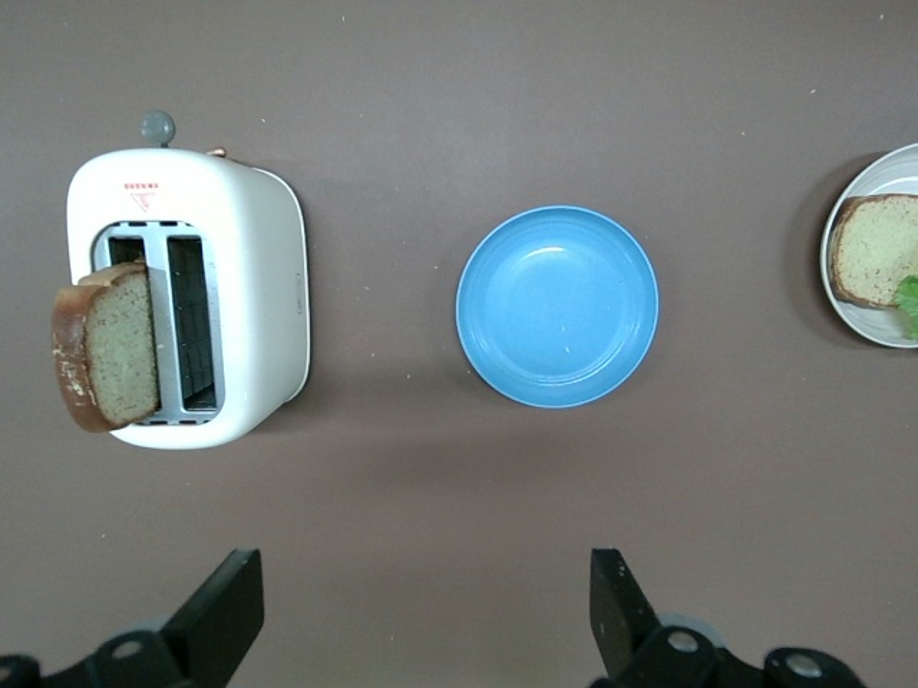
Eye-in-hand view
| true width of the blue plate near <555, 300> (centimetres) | 19.7 |
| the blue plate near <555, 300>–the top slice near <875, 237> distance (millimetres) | 315 |
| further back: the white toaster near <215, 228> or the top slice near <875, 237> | top slice |
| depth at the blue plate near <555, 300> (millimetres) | 555 |
